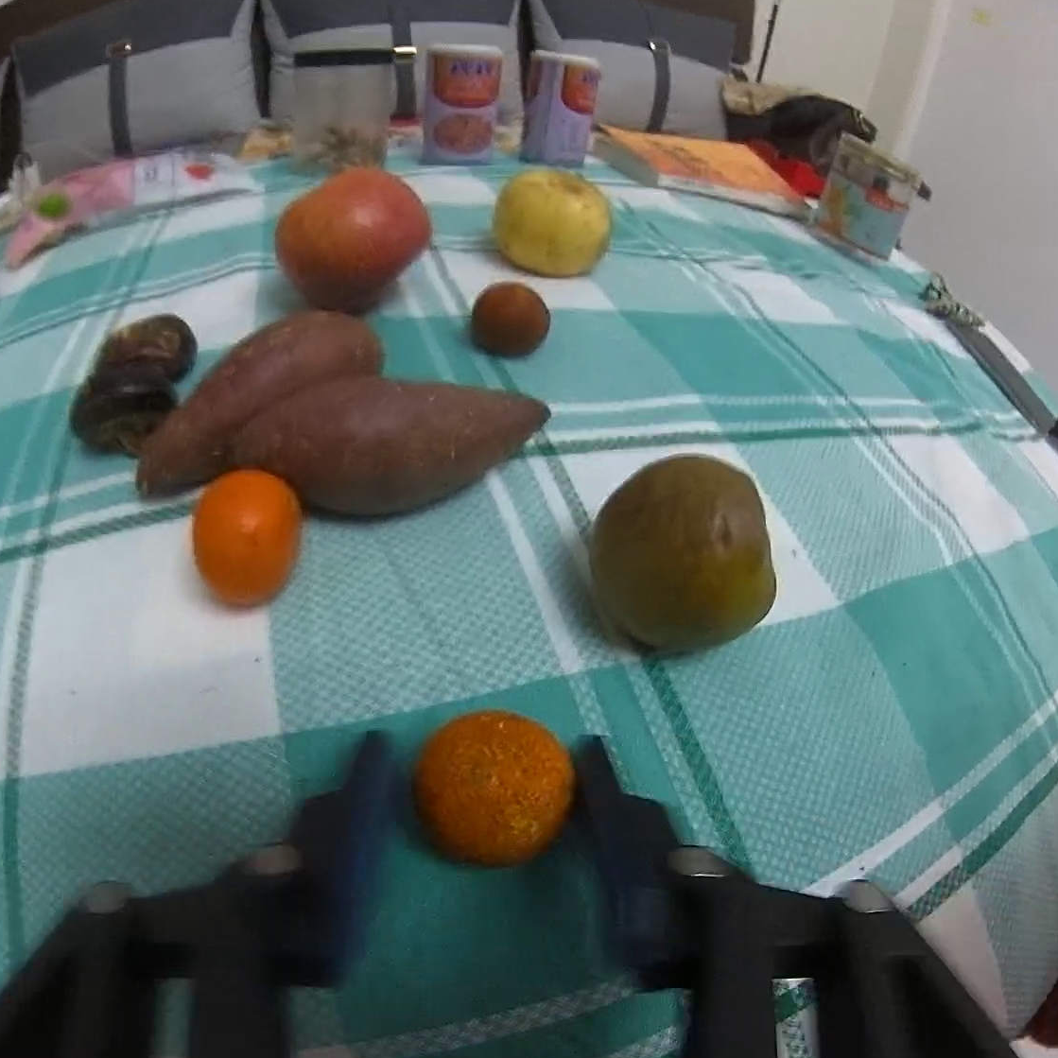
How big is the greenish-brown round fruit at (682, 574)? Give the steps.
True span: about 4.5 cm
Endpoints: (663, 459), (695, 649)
Apparent span = sqrt((695 - 663)^2 + (649 - 459)^2) = 193 px
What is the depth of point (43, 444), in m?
0.18
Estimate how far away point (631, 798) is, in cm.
9.9
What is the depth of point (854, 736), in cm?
13.6
